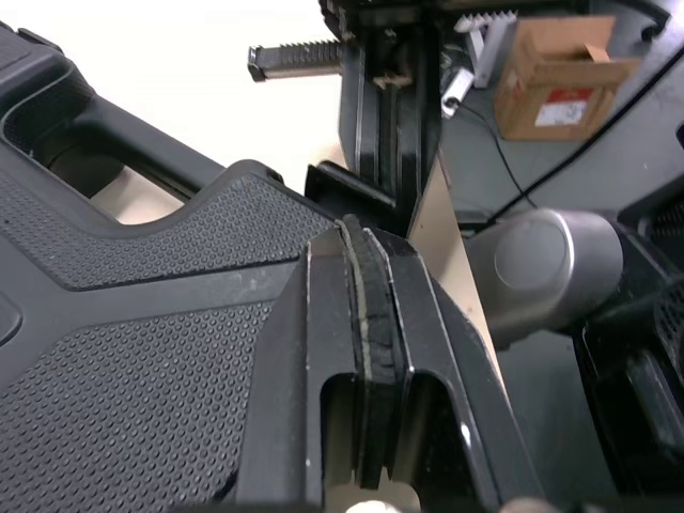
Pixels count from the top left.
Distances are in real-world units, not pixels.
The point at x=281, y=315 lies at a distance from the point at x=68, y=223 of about 9.1 cm.
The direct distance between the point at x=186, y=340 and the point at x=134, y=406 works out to 1.7 cm.
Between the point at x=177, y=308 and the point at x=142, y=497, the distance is 4.0 cm.
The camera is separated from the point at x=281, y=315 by 6.8 cm.
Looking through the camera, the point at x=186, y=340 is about 9.4 cm away.
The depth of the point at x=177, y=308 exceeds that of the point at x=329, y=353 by 4.1 cm.
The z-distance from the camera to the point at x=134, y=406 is 8.6 cm.
